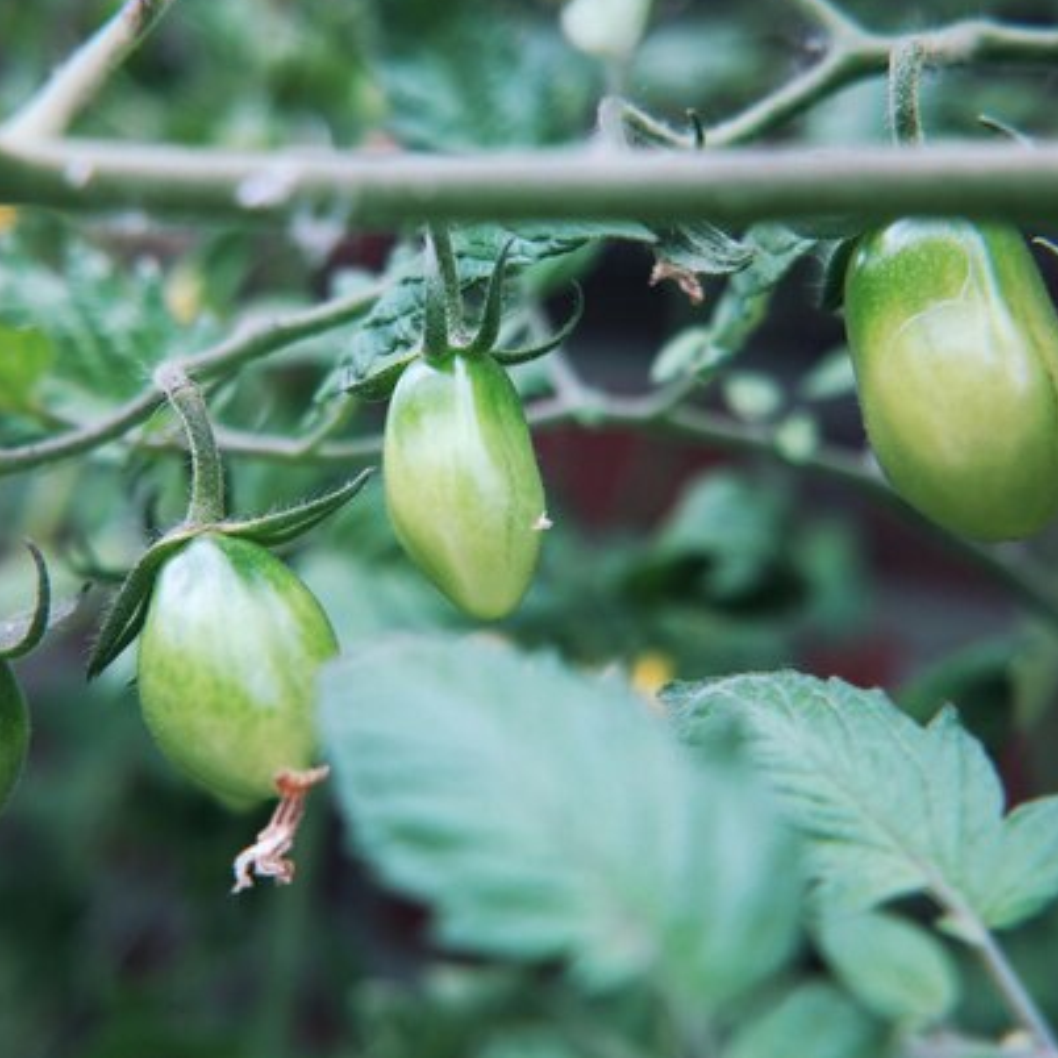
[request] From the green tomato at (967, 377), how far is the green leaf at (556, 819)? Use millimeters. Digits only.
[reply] 84
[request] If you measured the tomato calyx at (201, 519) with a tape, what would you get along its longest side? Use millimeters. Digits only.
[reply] 44
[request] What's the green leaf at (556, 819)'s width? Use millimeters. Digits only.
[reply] 30
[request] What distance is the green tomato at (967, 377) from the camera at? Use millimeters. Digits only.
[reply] 276
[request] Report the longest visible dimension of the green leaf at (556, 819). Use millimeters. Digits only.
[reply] 54
